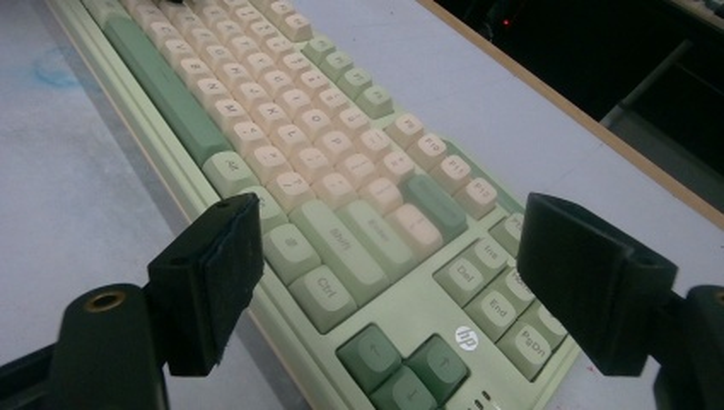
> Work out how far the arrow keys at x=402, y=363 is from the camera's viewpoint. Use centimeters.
13.8 cm
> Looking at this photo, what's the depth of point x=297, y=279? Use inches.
5.7 in
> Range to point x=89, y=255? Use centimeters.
15.0 cm
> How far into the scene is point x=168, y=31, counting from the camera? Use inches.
8.5 in
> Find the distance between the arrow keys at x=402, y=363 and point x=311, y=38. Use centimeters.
22.0 cm
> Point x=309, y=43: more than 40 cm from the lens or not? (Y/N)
N
